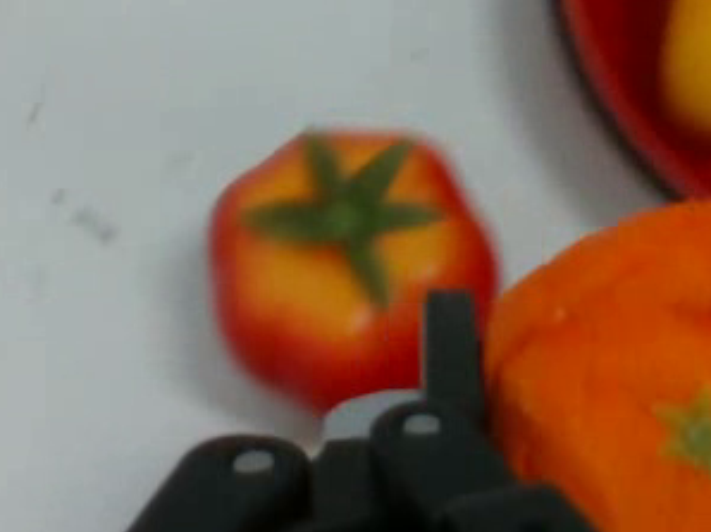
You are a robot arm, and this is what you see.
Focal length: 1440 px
How far does the spot at pixel 528,94 sit from the orange @ 707,390?
A) 26.7 centimetres B) 55.5 centimetres C) 12.9 centimetres

A

Is the orange @ 707,390 nearer to the camera than the spot at pixel 528,94, or the other way round?
A) the orange @ 707,390 B) the spot at pixel 528,94

A

how far the spot at pixel 34,168 from the spot at pixel 402,94
A) 7.0 centimetres B) 10.8 centimetres

B

distance camera the spot at pixel 15,392
A) 38.8 centimetres B) 26.1 centimetres

A

What distance is there between the spot at pixel 15,392 and the spot at pixel 616,349?
A) 17.3 centimetres B) 37.2 centimetres C) 25.4 centimetres D) 11.8 centimetres

C

am i right that the spot at pixel 34,168 is further from camera than the spot at pixel 616,349
A) Yes B) No

A

Give me the depth of the spot at pixel 402,94.
A) 42.2 centimetres B) 24.3 centimetres

A

